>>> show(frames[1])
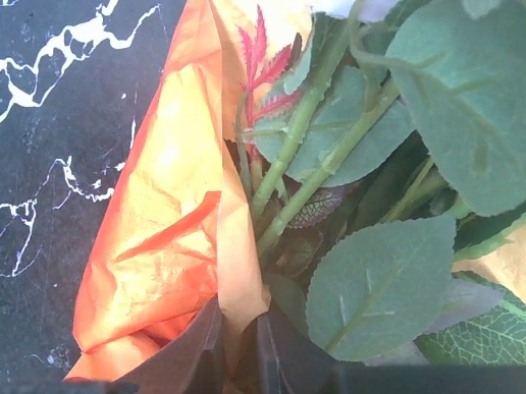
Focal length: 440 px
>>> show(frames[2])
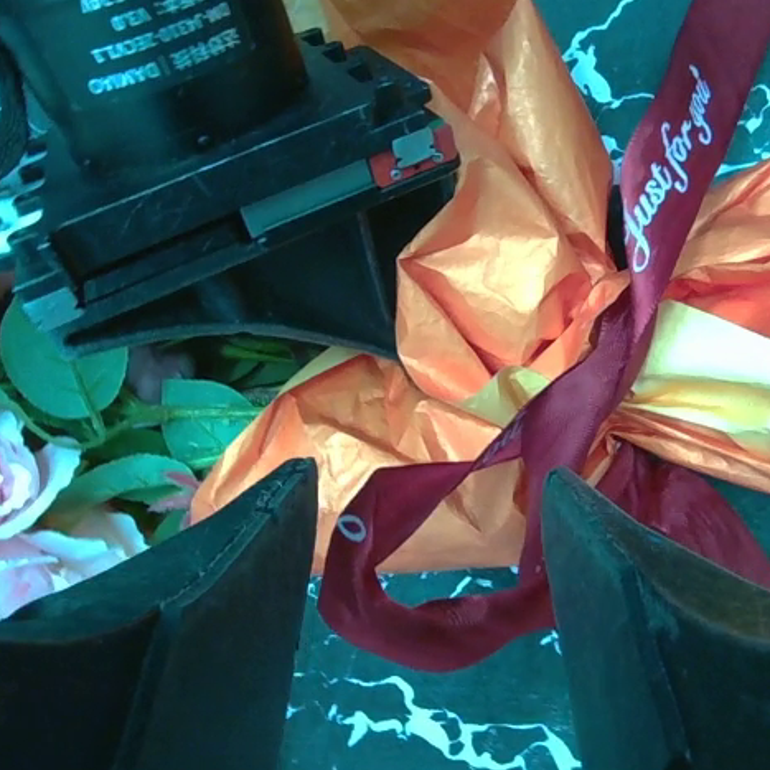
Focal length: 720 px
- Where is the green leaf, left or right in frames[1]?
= right
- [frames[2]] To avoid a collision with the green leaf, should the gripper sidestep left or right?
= right
